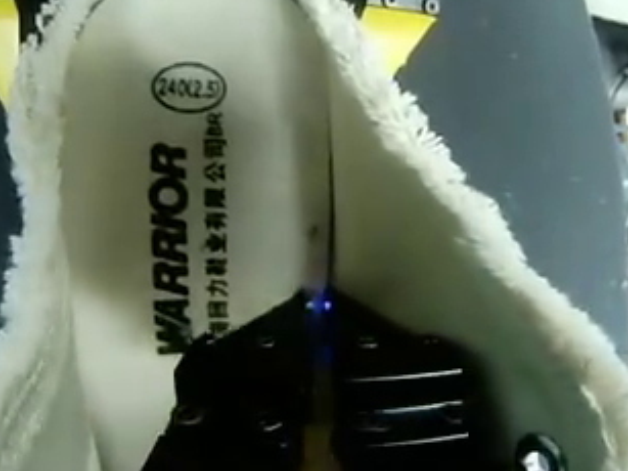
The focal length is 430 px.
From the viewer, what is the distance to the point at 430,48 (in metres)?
0.14

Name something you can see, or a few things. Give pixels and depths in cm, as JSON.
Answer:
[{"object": "printed insole", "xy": [185, 197], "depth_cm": 9.4}]

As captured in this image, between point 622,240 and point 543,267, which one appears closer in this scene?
point 543,267

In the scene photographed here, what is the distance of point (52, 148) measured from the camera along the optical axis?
77mm

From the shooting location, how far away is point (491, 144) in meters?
0.15

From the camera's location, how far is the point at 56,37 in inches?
2.91

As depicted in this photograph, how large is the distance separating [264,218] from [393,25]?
0.06 metres

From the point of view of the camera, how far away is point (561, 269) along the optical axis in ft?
0.55

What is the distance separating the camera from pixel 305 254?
0.10 meters

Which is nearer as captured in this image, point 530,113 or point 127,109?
point 127,109

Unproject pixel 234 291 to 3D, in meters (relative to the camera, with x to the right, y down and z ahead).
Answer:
(-0.018, 0.013, 0.099)

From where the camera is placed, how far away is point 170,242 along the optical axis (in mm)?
94

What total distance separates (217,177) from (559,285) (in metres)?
0.15

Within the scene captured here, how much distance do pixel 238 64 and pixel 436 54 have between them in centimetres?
8.5

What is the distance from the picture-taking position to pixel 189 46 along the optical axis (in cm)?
8.9

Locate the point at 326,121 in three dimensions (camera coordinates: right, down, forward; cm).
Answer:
(0.3, -2.6, 9.8)

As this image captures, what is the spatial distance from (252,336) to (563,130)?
6.27 inches

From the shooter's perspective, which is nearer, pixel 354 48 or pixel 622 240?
pixel 354 48
